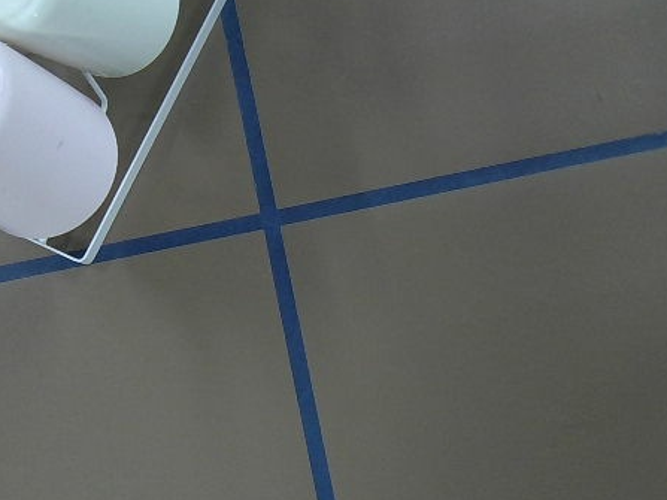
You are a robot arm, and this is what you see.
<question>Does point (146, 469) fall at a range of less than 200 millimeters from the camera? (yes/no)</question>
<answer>no</answer>
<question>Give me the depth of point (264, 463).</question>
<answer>approx. 15.5 inches</answer>
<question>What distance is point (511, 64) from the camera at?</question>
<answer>approx. 17.0 inches</answer>
